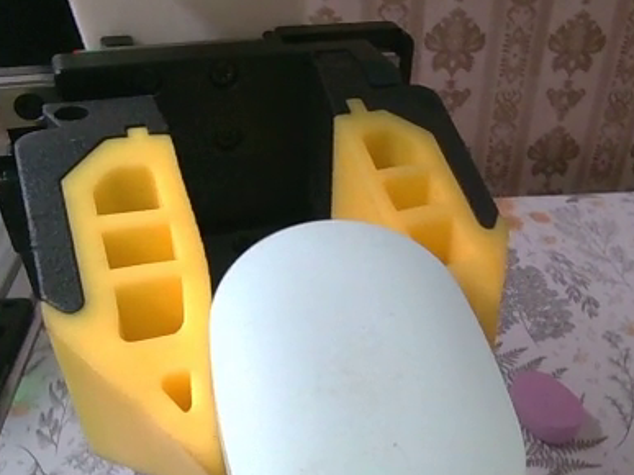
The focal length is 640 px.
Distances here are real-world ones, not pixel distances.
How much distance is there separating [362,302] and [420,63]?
66.8 cm

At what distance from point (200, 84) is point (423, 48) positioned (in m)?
0.608

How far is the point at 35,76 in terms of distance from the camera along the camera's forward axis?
148 millimetres

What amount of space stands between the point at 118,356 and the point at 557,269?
1.926 feet

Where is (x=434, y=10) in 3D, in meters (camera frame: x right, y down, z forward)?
(0.127, -0.242, 0.689)

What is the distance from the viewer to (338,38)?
16.6 centimetres

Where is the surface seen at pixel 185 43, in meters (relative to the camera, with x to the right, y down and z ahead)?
(-0.030, -0.045, 0.159)

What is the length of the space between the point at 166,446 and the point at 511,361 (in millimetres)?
467

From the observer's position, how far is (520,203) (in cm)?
72.2

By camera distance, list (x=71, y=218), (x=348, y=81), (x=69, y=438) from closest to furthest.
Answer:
(x=71, y=218) < (x=348, y=81) < (x=69, y=438)

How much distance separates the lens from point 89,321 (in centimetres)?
10.1

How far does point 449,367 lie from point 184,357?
40mm

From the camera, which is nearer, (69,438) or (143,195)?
(143,195)

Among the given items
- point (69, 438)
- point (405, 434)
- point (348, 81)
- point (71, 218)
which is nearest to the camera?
point (405, 434)

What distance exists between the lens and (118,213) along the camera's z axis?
123mm

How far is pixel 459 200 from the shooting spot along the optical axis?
0.125 metres

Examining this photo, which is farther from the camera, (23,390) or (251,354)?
(23,390)

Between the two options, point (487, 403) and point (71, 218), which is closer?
point (487, 403)

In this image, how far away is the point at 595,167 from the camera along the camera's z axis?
803 millimetres

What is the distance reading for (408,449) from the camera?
0.079 m

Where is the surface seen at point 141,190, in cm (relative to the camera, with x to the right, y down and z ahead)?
(-3.2, -0.8, 12.2)

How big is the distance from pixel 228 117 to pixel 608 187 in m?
0.783

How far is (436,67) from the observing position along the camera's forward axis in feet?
2.375
